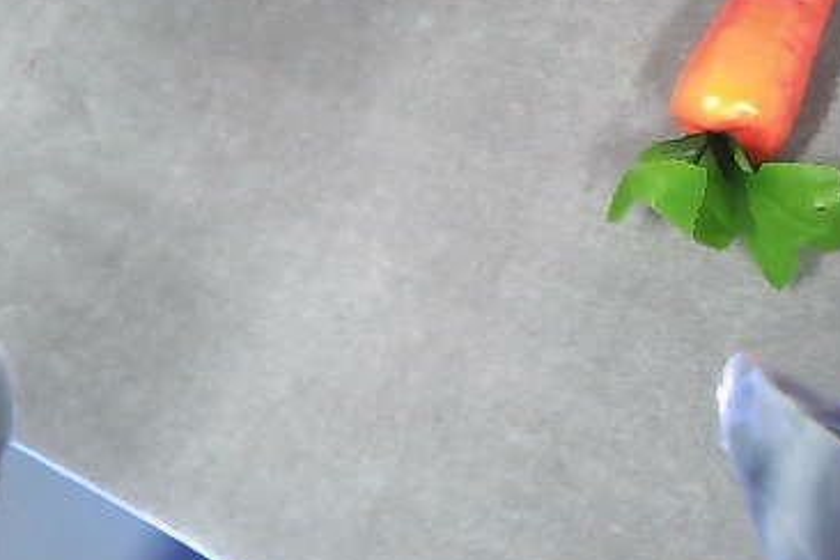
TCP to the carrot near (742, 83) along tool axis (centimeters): 21
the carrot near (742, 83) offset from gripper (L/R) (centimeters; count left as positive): -12
